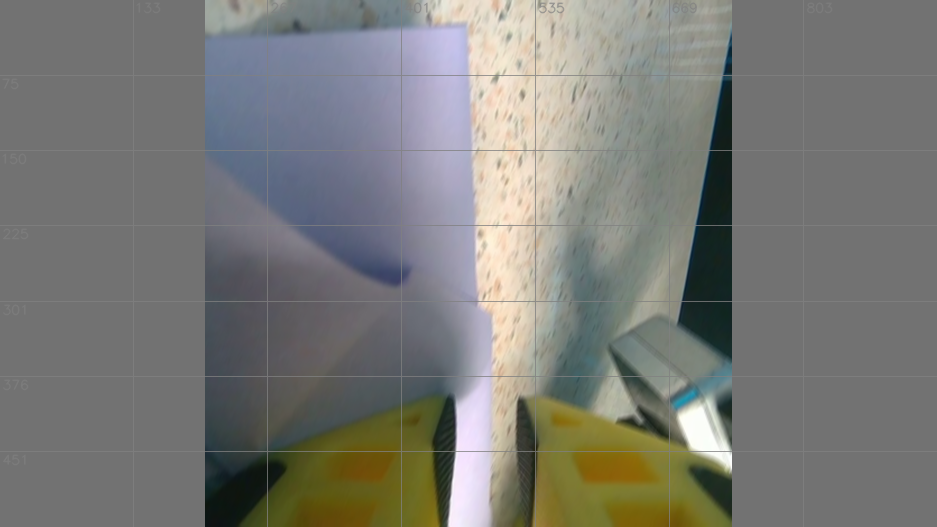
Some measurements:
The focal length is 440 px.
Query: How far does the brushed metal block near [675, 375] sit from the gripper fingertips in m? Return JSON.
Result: {"value_m": 0.072}
